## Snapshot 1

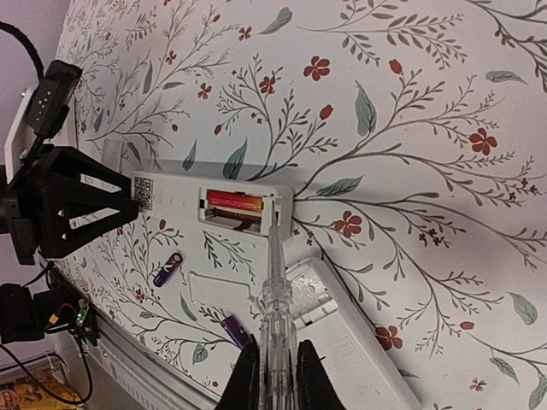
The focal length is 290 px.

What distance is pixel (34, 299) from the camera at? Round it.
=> 0.34 metres
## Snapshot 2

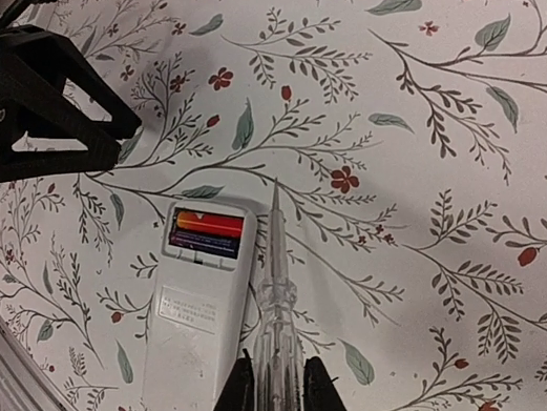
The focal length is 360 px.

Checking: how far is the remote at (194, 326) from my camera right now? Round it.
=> 0.18 metres
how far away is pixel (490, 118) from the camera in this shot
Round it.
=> 0.16 metres
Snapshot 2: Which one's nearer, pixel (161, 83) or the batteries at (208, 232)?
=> The batteries at (208, 232)
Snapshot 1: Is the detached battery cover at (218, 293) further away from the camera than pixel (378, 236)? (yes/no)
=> Yes
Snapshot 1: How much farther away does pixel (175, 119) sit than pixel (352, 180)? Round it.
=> 0.07 metres
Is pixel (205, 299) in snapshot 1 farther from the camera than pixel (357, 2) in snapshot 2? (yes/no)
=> Yes
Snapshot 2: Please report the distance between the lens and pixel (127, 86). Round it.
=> 0.25 metres
